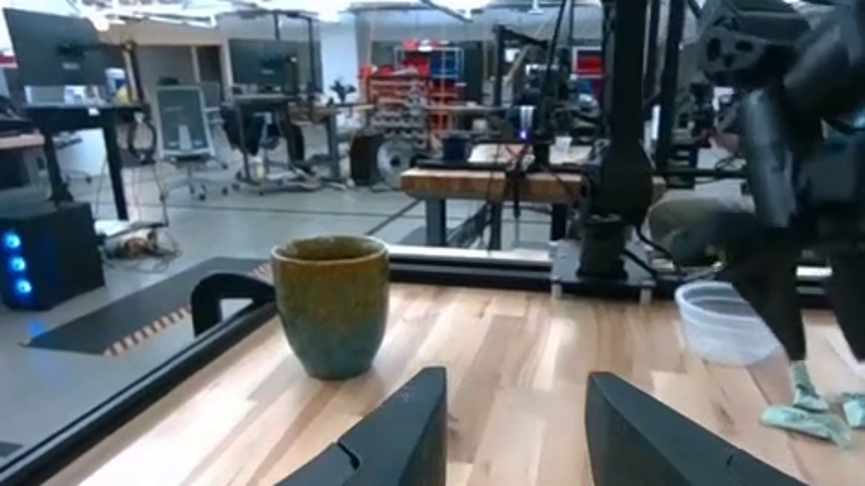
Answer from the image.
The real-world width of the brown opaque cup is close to 0.094 meters.
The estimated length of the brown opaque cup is 0.132 meters.
